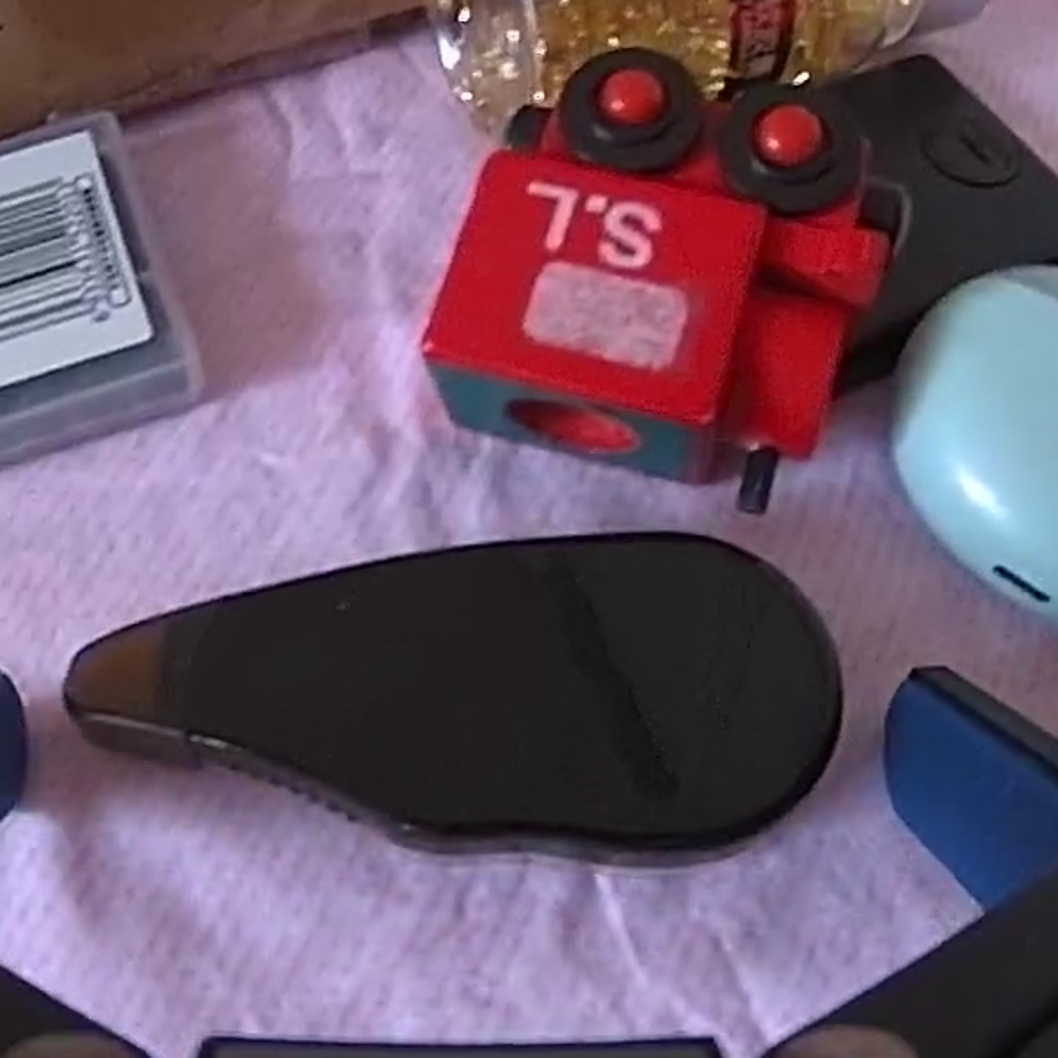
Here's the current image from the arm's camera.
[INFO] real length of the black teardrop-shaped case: 0.088 m.
